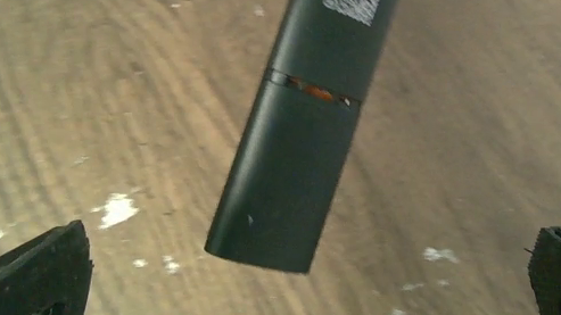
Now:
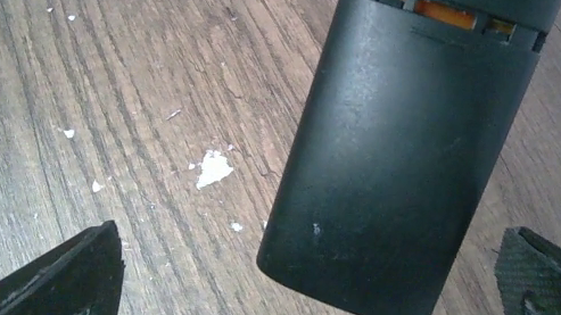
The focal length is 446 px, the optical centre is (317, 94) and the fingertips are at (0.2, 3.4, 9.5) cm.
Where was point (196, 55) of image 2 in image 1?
[102, 106]
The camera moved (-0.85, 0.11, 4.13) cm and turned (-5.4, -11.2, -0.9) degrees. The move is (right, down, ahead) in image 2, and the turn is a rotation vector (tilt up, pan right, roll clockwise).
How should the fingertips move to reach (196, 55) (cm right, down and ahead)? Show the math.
Match in image 1: (102, 106)
Lens distortion: small
With the camera's turn undone = (102, 106) rotated by (5.4, 11.2, 0.9) degrees = (201, 62)
Shift in y = 62 − 55 = 7 px, too small to triangulate
Depth ≈ 25.0 cm
Right of the camera = (x − centre x) × depth ÷ focal length = (196 − 317) × 25.0 ÷ 446 = -6.8 cm
Down from the camera = (y − centre y) × depth ÷ focal length = (55 − 94) × 25.0 ÷ 446 = -2.2 cm
Offset = (right, down, depth) − fingertips = (-6.8, -2.2, 25.0) − (0.2, 3.4, 9.5) = (-7.0, -5.6, 15.5) cm
Would the fingertips close on that exact spot? no
